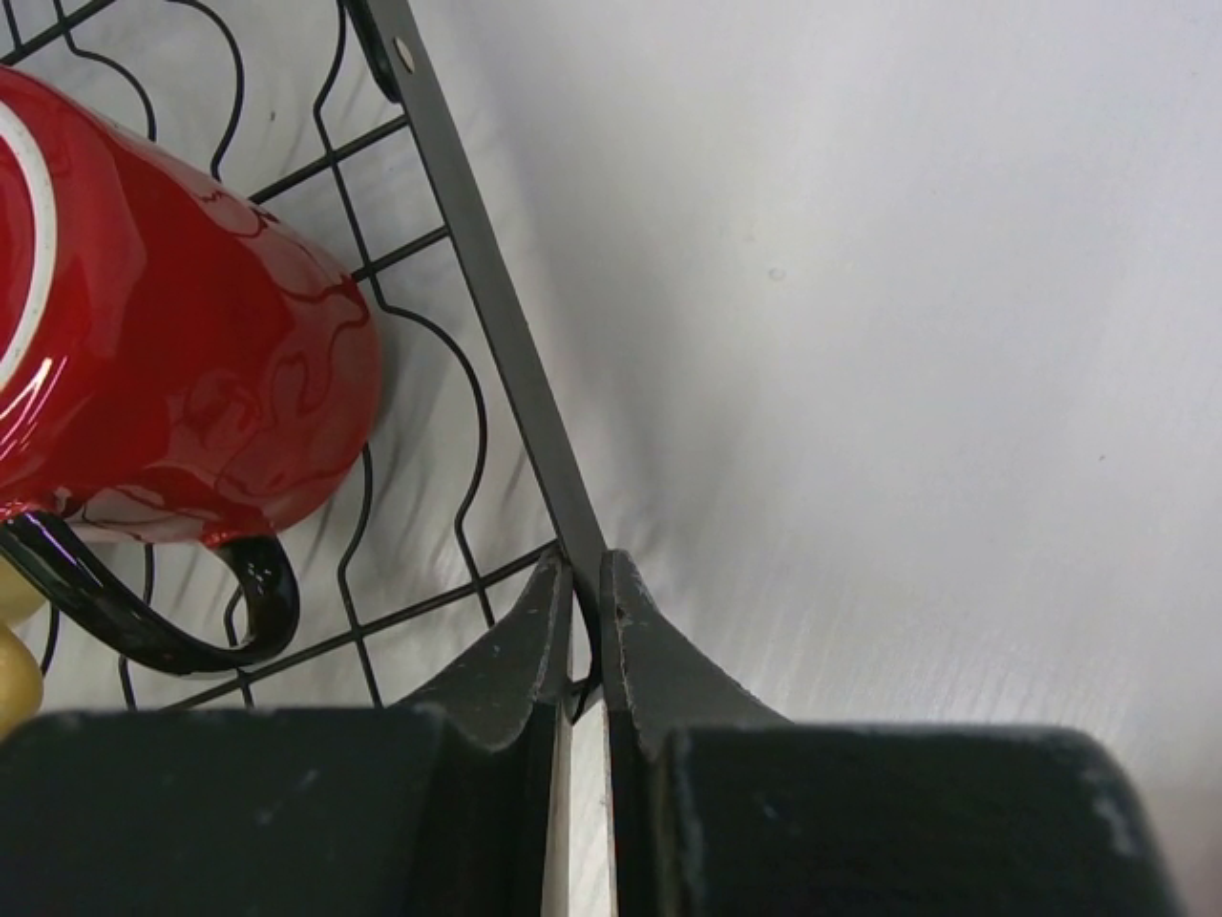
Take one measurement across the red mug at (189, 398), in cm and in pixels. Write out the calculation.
Real span: about 9.5 cm
Edges: (189, 167), (189, 673)
Span in the image = 673 - 167 = 506 px
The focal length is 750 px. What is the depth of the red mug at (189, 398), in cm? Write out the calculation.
Depth = focal length * real span / span in the image = 750 * 9.5 / 506 = 14.1 cm
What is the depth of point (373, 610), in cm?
21.4
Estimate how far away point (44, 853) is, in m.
0.03
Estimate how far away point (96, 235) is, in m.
0.12
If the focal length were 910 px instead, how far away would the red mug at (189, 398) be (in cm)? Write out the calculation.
Depth = focal length * real span / span in the image = 910 * 9.5 / 506 = 17.1 cm
